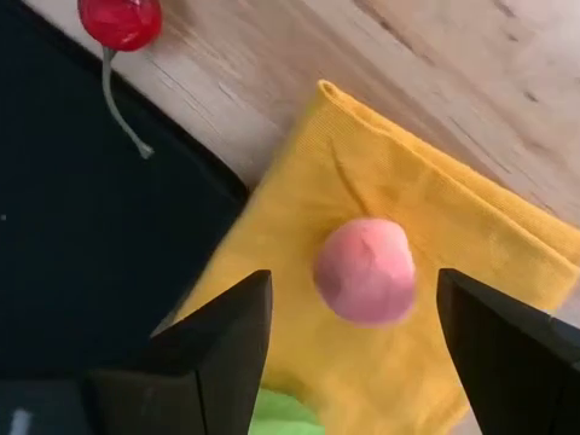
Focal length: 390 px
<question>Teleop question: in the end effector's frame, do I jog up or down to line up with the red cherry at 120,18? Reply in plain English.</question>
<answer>To aim directly at the red cherry at 120,18, the end effector must shift, in its own frame, up.</answer>
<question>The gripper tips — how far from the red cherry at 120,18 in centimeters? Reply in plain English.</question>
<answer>The red cherry at 120,18 is located 10.0 cm from the end effector's fingertips.</answer>
